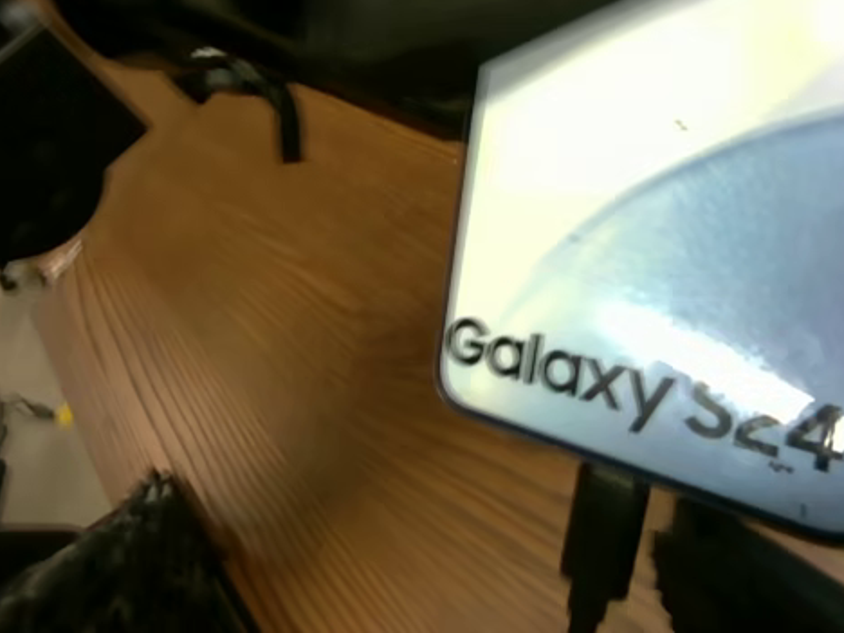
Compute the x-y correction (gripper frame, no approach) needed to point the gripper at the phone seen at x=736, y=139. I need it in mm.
42 right; 58 up
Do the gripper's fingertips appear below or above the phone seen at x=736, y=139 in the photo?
below
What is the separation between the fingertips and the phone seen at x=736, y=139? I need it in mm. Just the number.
73
